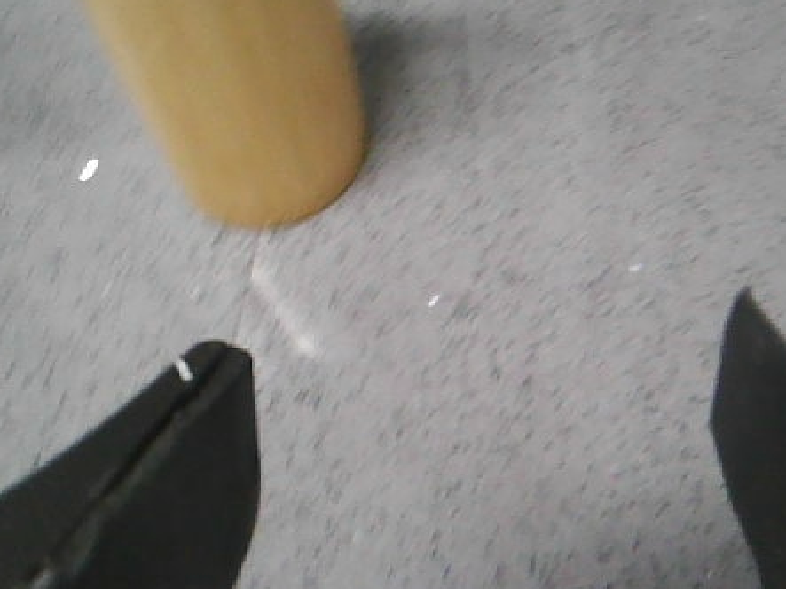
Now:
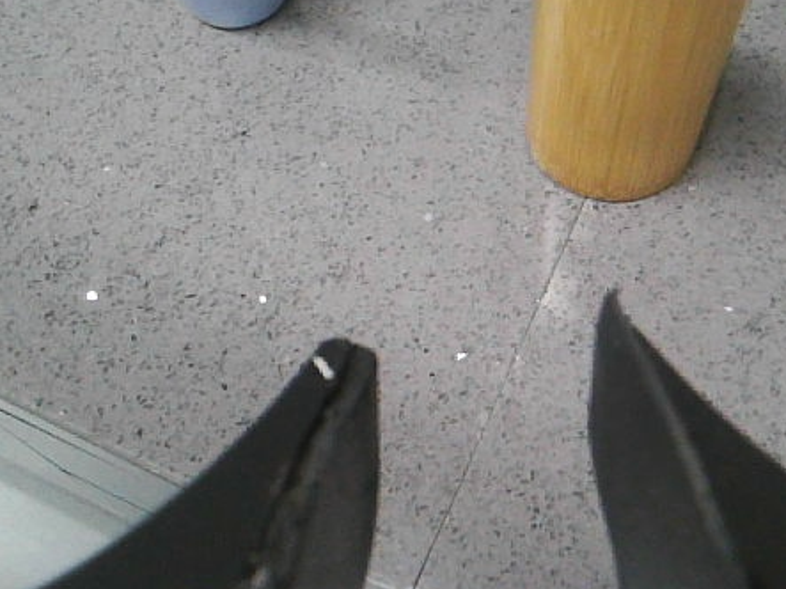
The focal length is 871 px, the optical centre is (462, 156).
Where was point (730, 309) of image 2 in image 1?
[434, 301]
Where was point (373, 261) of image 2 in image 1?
[20, 398]
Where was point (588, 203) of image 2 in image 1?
[262, 237]
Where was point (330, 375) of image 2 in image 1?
on the gripper
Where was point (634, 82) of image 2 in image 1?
[221, 98]
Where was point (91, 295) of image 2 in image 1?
out of view
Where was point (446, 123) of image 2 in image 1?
[82, 200]
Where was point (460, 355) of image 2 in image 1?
hidden
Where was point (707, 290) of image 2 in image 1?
[406, 288]
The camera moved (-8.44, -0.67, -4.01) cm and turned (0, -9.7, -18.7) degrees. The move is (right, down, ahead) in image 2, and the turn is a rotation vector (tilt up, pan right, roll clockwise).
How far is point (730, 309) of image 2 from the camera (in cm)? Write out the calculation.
In image 1: (434, 301)
Lens distortion: small
With the camera's turn undone = (434, 301) rotated by (0, 9.7, 18.7) degrees = (534, 309)
Shift in x = 534 - 730 = -196 px
Pixels from centre = 534 - 462 = 72 px
Depth = (focal length * move right - pixels from centre * move ahead) / shift = (871 * (-8.44) - 72 * (-4.01)) / (-196) = (-7351.24 - (-288.72)) / (-196) = -7062.52 / (-196) = 36.0 cm
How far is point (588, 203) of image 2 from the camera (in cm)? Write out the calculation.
In image 1: (262, 237)
Lens distortion: small
With the camera's turn undone = (262, 237) rotated by (0, 9.7, 18.7) degrees = (395, 192)
Shift in x = 395 - 588 = -193 px
Pixels from centre = 395 - 462 = -67 px
Depth = (focal length * move right - pixels from centre * move ahead) / shift = (871 * (-8.44) - (-67) * (-4.01)) / (-193) = (-7351.24 - 268.67) / (-193) = -7619.91 / (-193) = 39.5 cm
